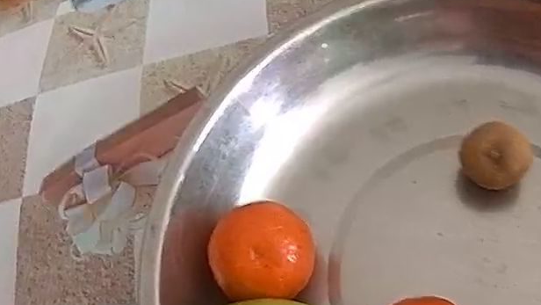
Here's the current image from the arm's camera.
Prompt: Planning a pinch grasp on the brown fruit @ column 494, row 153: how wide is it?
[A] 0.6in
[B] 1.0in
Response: [B]

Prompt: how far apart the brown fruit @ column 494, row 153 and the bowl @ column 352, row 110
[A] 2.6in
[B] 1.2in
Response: [A]

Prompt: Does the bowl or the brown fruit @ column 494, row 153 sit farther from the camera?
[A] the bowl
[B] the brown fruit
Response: [A]

